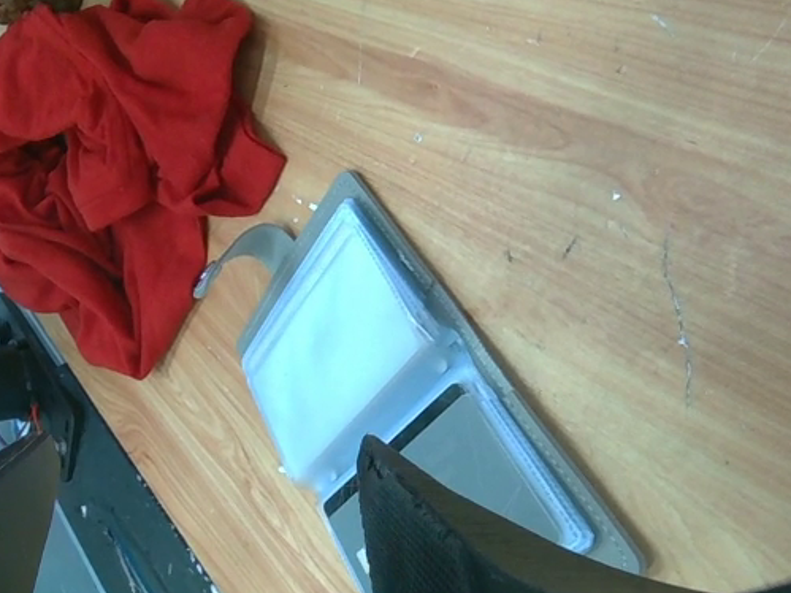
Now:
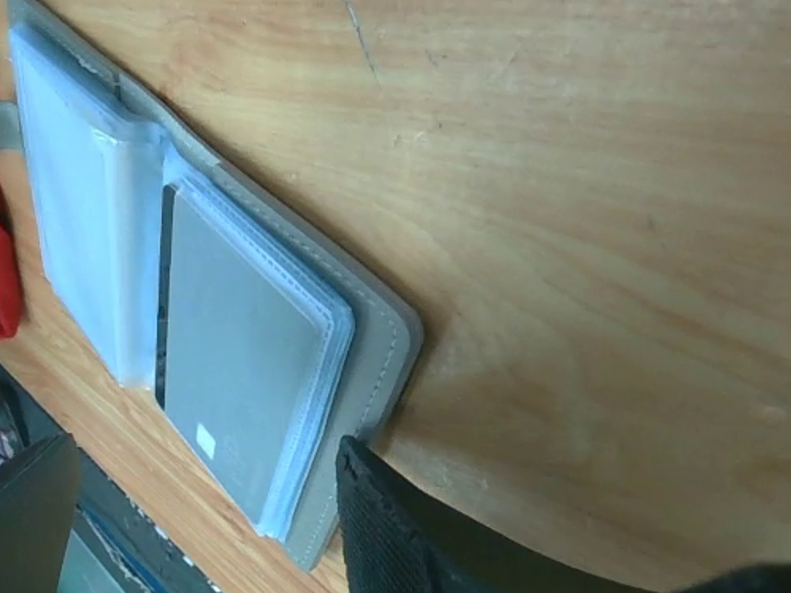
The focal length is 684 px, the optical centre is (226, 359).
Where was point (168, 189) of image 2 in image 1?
[457, 386]
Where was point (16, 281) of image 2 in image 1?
[171, 339]
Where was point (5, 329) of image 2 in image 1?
[141, 371]
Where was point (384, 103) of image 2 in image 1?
[685, 427]
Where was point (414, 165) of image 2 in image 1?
[691, 473]
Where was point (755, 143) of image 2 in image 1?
out of view
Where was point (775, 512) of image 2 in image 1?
out of view
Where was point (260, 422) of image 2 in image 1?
hidden
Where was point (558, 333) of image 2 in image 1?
out of view
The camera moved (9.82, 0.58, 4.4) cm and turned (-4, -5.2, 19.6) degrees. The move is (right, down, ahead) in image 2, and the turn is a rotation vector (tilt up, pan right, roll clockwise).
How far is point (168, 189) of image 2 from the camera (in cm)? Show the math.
Match in image 1: (457, 386)
Lens distortion: small
Without the rotation = (457, 386) rotated by (4, 5.2, -19.6) degrees = (516, 246)
Disparity in x = 516 - 168 = 348 px
Pixels from centre = 516 - 226 = 290 px
Depth = (focal length * move right - pixels from centre * move ahead) / disparity = (684 * 9.82 - 290 * 4.4) / 348 = (6716.88 - 1276) / 348 = 5440.88 / 348 = 15.6 cm
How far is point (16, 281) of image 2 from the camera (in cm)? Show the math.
Match in image 1: (171, 339)
Lens distortion: small
Without the rotation = (171, 339) rotated by (4, 5.2, -19.6) degrees = (220, 301)
Disparity in x = 220 - 16 = 204 px
Pixels from centre = 220 - 226 = -6 px
Depth = (focal length * move right - pixels from centre * move ahead) / disparity = (684 * 9.82 - (-6) * 4.4) / 204 = (6716.88 - (-26.4)) / 204 = 6743.28 / 204 = 33.1 cm
